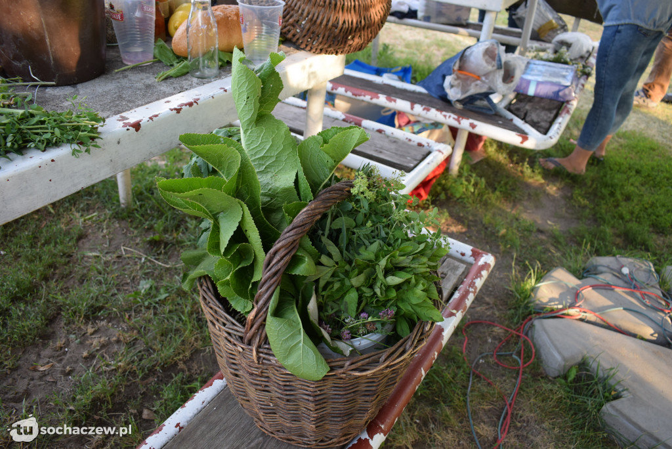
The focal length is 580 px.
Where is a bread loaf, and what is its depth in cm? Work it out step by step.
Location: (223, 31)
Opposite edges: (172, 44), (240, 23)
Size in pixels = sqrt((240 - 172)**2 + (44 - 23)**2) = 71 px
True size ~ 17.7 cm
Depth = focal length * true size / size in pixels = 580 * 17.7 / 71 = 144.6 cm
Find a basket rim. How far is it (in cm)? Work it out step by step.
Location: (333, 364)
Opposite edges: (202, 304), (412, 350)
Size in pixels = sqrt((412 - 202)**2 + (350 - 304)**2) = 215 px
True size ~ 38.2 cm
Depth = focal length * true size / size in pixels = 580 * 38.2 / 215 = 103.1 cm
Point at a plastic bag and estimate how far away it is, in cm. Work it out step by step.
Location: (483, 71)
Opposite edges: (443, 84), (526, 58)
Size in pixels = sqrt((526 - 443)**2 + (84 - 58)**2) = 87 px
True size ~ 34.2 cm
Depth = focal length * true size / size in pixels = 580 * 34.2 / 87 = 228.0 cm
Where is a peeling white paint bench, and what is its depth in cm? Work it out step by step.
Location: (466, 121)
Opposite edges: (327, 89), (564, 125)
Size in pixels = sqrt((564 - 327)**2 + (125 - 89)**2) = 240 px
True size ~ 96.5 cm
Depth = focal length * true size / size in pixels = 580 * 96.5 / 240 = 233.2 cm
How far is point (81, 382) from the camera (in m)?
1.495
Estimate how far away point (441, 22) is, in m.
3.253
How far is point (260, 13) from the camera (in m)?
1.416
